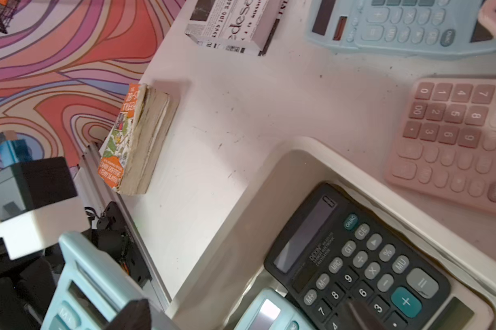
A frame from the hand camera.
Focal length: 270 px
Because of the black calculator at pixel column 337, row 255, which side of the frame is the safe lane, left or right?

left

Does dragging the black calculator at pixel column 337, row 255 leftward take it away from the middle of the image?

no

